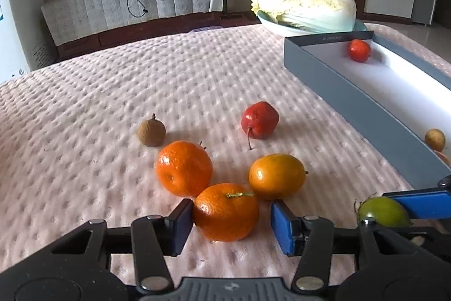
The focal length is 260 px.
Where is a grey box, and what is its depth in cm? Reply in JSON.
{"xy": [356, 106], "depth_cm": 22.5}
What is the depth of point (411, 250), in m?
0.065
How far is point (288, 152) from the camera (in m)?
0.220
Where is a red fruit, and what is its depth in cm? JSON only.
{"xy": [260, 120], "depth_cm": 21.7}
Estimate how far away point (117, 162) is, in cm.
21.6
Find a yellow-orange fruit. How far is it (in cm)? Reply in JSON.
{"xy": [276, 175], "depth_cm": 16.9}
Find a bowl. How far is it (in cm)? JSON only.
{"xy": [281, 30], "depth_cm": 38.2}
